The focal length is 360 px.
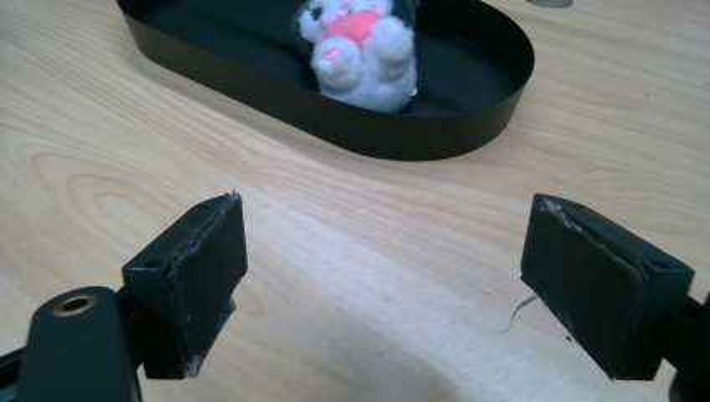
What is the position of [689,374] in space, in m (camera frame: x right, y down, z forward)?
(0.056, 0.029, 0.060)

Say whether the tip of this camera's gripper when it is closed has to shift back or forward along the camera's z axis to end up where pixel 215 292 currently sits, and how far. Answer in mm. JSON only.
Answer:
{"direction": "back", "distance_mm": 33}

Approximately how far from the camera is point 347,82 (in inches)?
6.94

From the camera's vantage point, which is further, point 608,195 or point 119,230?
point 608,195

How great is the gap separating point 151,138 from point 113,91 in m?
0.06

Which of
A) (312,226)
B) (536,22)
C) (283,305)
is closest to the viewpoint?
(283,305)

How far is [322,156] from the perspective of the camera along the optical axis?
0.640ft

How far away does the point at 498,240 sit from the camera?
0.539 ft

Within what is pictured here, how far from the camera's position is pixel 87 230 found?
162mm

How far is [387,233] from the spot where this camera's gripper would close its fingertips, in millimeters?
54

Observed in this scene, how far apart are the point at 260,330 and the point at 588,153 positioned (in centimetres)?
19.6

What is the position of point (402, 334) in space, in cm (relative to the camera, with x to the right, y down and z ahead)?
(1.9, 5.0, 13.7)

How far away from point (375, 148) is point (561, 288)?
0.12m

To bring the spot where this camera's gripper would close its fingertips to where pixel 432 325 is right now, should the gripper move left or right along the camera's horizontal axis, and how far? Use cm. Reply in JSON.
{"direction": "right", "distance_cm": 2.1}

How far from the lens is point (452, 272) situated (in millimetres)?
154

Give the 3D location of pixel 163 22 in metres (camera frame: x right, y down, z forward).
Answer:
(-0.147, -0.139, 0.279)

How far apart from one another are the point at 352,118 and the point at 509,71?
0.414 ft

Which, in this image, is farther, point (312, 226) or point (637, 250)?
point (312, 226)

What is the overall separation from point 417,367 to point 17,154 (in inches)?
8.87

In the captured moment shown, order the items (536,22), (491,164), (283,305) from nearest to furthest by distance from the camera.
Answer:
1. (283,305)
2. (491,164)
3. (536,22)

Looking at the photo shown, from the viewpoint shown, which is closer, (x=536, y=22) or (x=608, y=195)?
(x=608, y=195)

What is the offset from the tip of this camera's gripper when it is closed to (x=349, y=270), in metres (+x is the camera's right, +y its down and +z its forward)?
(-0.011, 0.021, 0.041)

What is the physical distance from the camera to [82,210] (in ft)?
0.55

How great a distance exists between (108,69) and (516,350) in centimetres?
28.9

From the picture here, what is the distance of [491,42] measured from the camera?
252mm

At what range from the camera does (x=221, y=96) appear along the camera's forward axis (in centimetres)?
22.7

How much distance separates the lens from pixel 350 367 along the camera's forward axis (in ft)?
0.42
